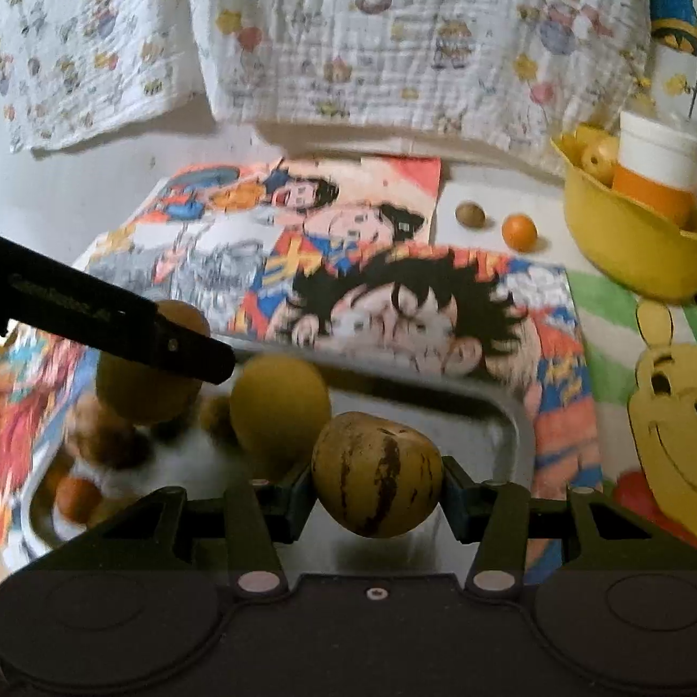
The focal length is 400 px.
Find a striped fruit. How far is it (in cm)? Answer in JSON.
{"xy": [376, 475], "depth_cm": 11.5}
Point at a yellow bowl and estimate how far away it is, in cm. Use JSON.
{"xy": [635, 258], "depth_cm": 27.1}
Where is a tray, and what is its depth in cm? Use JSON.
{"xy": [506, 413], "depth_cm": 22.6}
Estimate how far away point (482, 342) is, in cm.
28.0
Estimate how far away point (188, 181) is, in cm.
45.4
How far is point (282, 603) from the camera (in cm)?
5.1
